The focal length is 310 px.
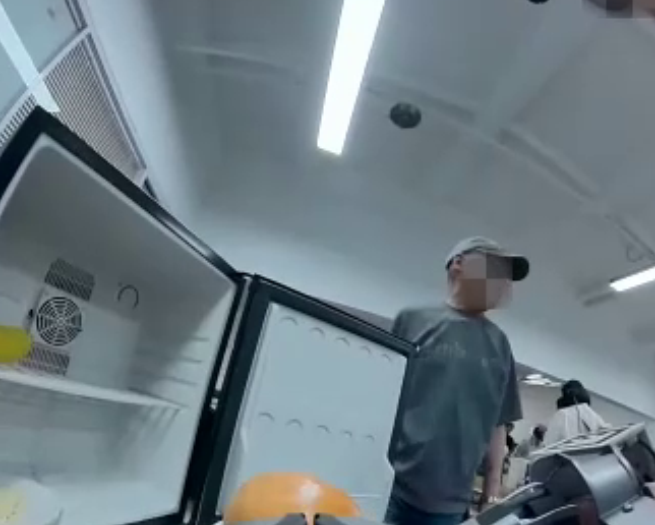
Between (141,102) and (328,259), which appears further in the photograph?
(328,259)

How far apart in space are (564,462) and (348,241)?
3435 mm

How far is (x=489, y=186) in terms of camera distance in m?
3.367

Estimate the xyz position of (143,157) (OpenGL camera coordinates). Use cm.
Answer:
(-132.9, 85.0, -214.0)

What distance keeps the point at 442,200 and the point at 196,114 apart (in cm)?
276.9

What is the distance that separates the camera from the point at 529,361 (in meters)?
3.594

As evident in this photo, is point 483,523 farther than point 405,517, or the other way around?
point 405,517

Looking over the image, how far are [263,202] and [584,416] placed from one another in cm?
358.1

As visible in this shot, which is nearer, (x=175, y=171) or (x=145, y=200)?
(x=145, y=200)

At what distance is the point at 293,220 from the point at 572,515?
3.507 meters

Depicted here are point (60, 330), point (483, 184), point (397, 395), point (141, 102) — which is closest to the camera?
point (60, 330)

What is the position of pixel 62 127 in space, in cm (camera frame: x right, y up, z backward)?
(-26.6, 16.2, -26.4)

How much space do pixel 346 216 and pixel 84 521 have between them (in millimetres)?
3554

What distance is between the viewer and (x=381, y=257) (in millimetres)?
3544

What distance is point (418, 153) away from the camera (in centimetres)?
327.4

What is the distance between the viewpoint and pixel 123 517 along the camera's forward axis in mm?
271

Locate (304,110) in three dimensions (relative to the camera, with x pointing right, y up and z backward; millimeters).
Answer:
(-207, 1476, -3011)

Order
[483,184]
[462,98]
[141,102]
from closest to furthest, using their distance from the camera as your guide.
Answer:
[141,102] → [462,98] → [483,184]

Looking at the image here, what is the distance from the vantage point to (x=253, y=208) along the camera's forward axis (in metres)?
3.496

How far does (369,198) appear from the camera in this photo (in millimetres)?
3748

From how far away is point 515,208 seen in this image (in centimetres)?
347.8

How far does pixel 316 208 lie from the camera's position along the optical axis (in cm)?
361.1

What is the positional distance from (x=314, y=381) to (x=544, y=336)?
4.487 m
